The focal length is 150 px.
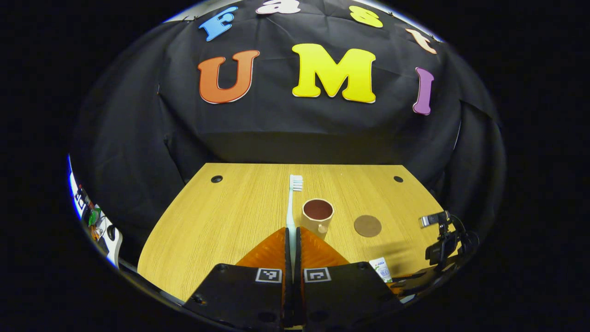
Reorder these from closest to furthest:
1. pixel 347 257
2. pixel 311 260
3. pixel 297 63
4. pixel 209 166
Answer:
pixel 311 260
pixel 347 257
pixel 297 63
pixel 209 166

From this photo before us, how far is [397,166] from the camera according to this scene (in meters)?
0.648

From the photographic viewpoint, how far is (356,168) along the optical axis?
62.9 cm

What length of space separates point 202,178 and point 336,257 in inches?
23.80

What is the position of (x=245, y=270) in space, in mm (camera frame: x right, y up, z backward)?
(-28, -67, -63)

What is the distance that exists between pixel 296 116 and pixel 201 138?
0.444 metres

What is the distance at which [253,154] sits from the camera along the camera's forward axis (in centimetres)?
63.6

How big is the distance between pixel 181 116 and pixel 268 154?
47.5cm

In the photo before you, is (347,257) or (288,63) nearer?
(347,257)

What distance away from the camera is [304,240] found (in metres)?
0.117

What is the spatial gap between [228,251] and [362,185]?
50.6 centimetres

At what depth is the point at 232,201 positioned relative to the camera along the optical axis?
0.431 m

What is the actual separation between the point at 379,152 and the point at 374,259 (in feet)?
1.756

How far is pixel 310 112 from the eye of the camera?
53.4 cm

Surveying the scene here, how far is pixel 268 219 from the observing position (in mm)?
378

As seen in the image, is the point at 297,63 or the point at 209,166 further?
the point at 209,166

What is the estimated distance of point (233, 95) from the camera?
1.633 ft

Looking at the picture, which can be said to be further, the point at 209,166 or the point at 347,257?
the point at 209,166

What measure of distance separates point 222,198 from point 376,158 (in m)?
0.682

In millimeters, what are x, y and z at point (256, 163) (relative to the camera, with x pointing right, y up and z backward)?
(-169, 29, -663)

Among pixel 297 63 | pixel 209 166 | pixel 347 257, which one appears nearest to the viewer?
pixel 347 257

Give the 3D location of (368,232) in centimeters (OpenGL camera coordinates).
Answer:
(20.0, -19.3, -32.7)

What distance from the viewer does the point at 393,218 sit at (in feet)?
1.174
